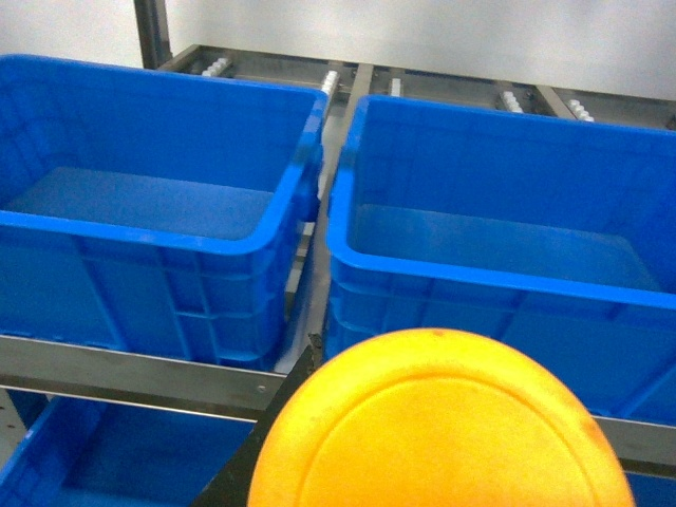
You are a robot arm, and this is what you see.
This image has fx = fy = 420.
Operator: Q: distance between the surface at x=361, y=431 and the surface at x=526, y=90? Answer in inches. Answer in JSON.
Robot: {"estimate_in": 46.6}
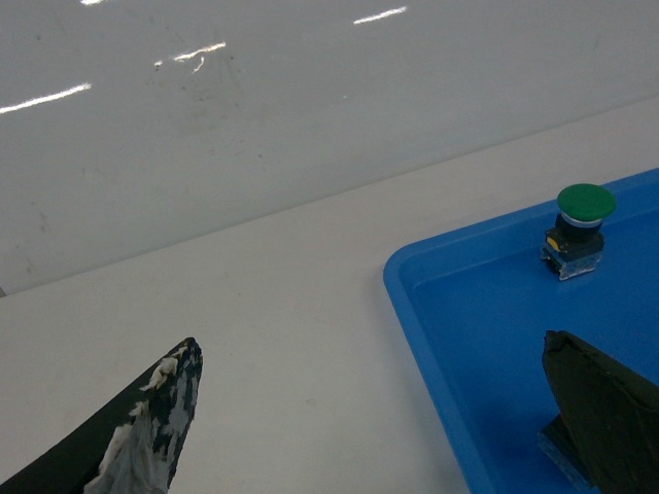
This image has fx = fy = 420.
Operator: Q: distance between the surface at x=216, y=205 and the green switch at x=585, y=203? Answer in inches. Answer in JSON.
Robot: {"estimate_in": 15.2}
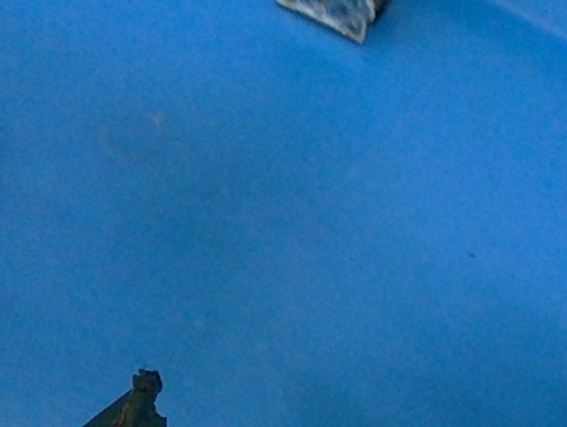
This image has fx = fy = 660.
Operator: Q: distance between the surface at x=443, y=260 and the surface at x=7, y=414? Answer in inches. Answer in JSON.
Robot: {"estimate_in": 4.6}
